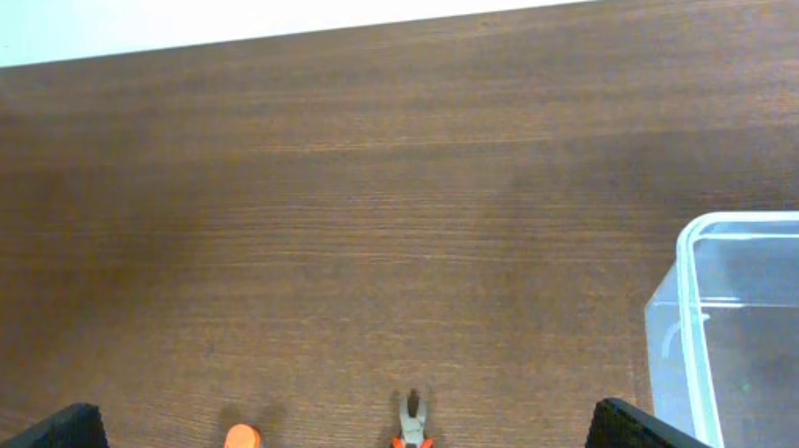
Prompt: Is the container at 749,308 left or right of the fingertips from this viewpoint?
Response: right

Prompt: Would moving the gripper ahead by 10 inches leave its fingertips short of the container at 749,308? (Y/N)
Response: N.

